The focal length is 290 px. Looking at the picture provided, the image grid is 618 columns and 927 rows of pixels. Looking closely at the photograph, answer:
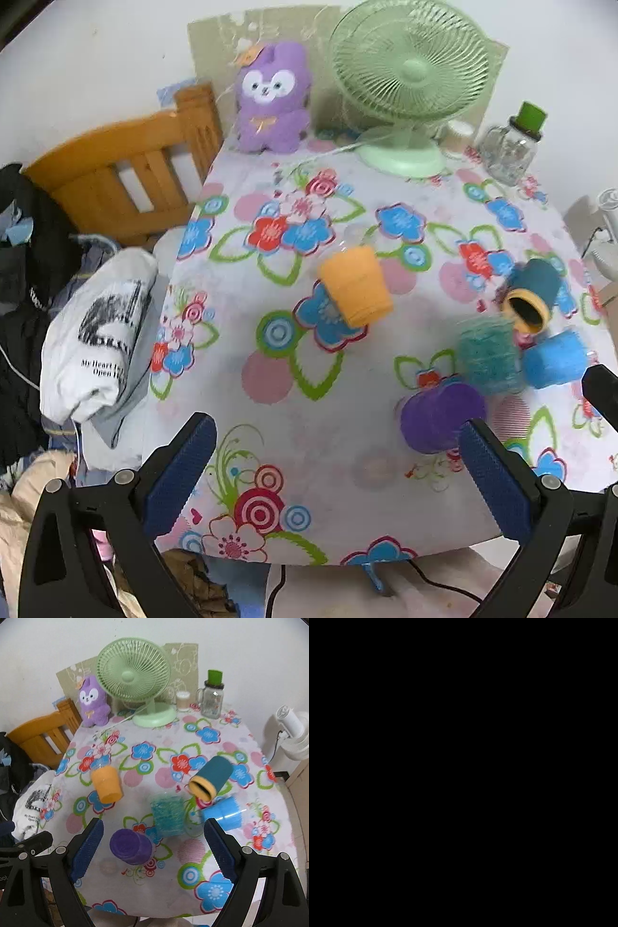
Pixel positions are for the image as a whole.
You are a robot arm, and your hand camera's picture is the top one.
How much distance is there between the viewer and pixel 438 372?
300mm

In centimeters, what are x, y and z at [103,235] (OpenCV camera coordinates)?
(-64.3, -23.9, 72.5)

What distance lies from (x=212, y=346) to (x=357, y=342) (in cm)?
16.7

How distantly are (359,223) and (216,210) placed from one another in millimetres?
221

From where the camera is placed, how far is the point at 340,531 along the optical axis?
0.227 meters

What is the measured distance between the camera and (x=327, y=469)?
0.259 m

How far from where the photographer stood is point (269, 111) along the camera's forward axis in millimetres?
420

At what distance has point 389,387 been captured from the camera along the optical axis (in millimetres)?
296

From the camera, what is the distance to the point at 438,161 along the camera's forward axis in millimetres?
461

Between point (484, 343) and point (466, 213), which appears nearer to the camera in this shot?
point (484, 343)

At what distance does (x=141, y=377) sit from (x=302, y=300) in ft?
1.097

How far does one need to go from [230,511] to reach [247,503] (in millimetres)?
22

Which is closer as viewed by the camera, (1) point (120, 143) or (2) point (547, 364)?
(2) point (547, 364)

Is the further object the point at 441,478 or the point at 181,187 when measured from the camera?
the point at 181,187

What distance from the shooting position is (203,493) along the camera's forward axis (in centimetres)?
24.8

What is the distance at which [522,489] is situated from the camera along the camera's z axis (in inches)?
2.06

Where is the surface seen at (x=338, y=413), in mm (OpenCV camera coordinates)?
(29, 107, 286)
